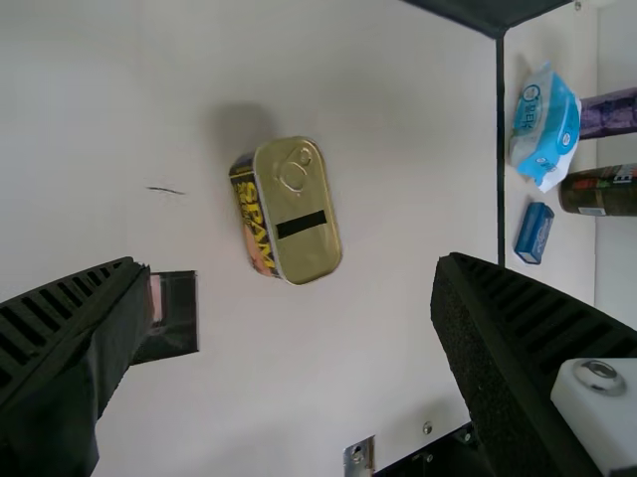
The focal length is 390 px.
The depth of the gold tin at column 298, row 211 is 26 centimeters.
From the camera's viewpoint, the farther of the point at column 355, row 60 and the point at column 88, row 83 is the point at column 355, row 60.
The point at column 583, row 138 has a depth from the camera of 53 centimeters.
